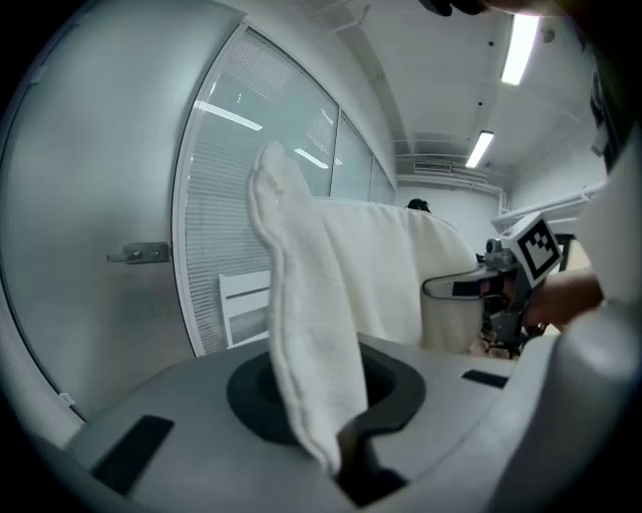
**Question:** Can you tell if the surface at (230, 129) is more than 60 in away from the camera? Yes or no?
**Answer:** No.

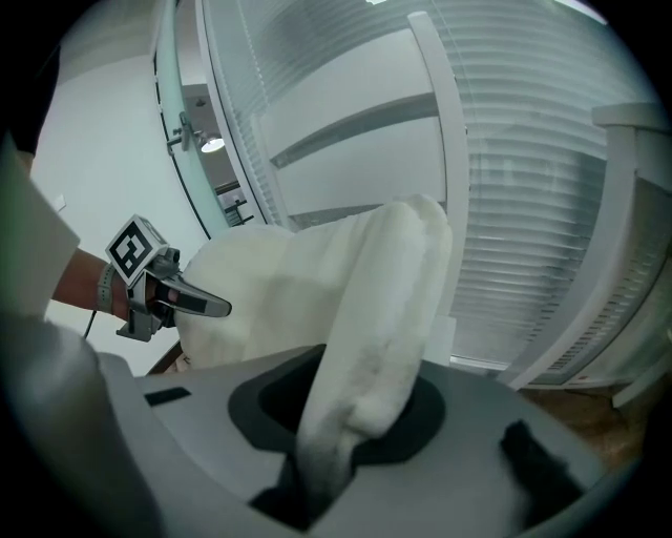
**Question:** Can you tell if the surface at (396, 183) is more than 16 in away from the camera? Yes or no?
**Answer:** No.

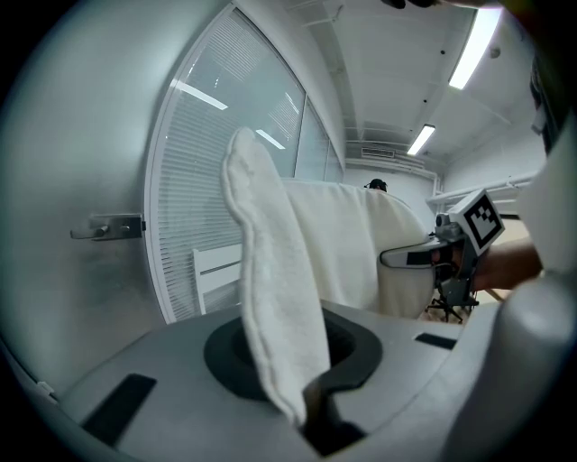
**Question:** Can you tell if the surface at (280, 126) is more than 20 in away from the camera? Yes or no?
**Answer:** Yes.

